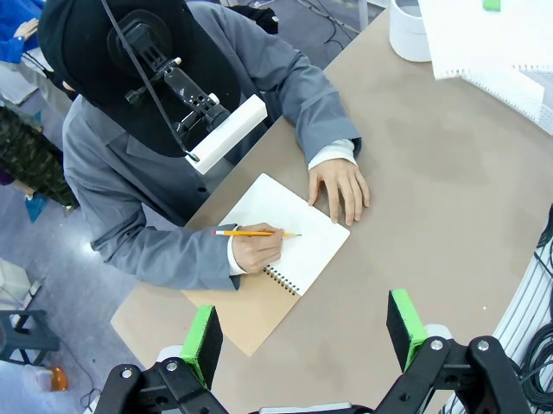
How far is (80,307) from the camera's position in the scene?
61.51 inches

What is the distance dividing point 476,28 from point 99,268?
1.94 meters

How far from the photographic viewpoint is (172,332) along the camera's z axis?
54.7 centimetres

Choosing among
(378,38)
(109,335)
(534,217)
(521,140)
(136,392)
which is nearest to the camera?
(136,392)

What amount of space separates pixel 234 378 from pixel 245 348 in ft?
0.20

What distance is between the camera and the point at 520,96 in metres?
0.55

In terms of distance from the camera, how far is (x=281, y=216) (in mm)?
574

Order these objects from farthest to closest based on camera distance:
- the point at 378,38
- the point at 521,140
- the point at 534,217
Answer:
the point at 378,38
the point at 521,140
the point at 534,217

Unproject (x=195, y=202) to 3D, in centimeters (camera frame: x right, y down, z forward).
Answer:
(-18.3, -2.1, 69.4)

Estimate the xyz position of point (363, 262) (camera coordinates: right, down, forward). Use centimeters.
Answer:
(15.0, 8.8, 51.9)

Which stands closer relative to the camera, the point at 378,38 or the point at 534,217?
the point at 534,217

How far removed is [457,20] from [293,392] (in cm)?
60.5

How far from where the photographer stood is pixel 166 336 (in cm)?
54.6

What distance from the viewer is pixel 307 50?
6.120ft

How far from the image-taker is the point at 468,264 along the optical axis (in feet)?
1.56

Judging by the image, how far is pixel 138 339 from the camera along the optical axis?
0.56m

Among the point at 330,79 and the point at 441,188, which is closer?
the point at 441,188

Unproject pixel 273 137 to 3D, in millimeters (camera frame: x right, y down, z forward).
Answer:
(-6, -154, 638)

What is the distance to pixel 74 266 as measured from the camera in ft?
5.45

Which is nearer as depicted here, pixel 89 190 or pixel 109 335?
pixel 89 190

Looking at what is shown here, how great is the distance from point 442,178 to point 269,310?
404mm

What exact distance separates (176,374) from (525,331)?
2.519 feet

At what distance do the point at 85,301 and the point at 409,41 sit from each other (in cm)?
196.9
